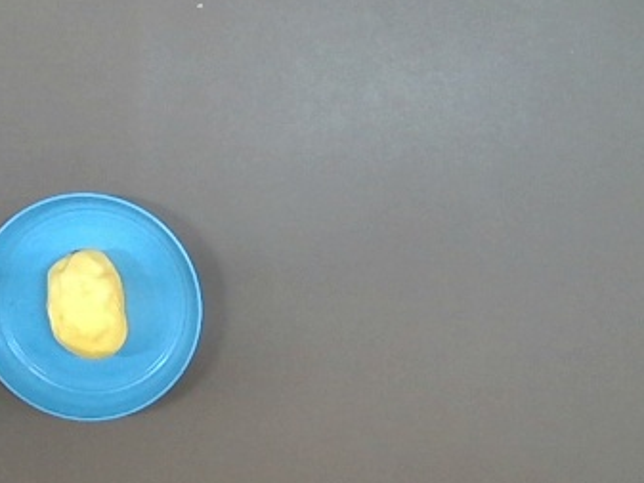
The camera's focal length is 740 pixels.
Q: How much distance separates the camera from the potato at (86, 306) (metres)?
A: 0.574 meters.
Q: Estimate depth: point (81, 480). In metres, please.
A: 0.646 meters.
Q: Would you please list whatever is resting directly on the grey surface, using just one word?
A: Plate
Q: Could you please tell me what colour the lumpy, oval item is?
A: The lumpy, oval item is yellow.
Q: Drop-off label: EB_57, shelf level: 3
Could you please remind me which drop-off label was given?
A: The drop-off label given is EB_57.
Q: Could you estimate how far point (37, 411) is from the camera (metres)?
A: 0.636 meters.
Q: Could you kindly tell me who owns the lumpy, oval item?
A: I'm sorry, but I can't tell from the photo who owns it.
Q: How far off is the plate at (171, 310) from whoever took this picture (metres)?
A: 0.622 meters.
